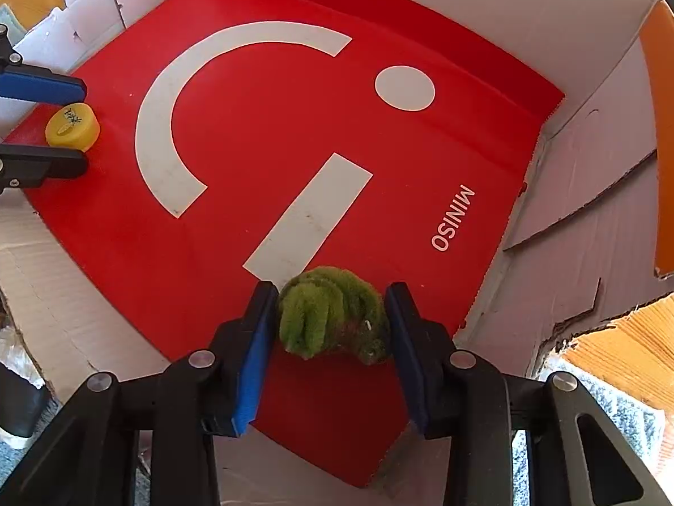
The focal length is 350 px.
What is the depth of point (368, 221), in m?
0.142
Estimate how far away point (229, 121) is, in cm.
15.9
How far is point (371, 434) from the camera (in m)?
0.104
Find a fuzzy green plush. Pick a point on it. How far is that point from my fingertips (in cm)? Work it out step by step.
Where the fingertips would meet: at (332, 300), depth ~ 12.9 cm
Fuzzy green plush: at (332, 316), depth ~ 9.5 cm
Ahead = object depth - fingertip depth = 9.5 - 12.9 = -3.4 cm
Right of the fingertips ~ 0.0 cm
Down from the fingertips ~ -0.5 cm
Total distance = sqrt(ahead**2 + right**2 + down**2) = sqrt((-3.4)**2 + 0.0**2 + (-0.5)**2) = 3.4 cm
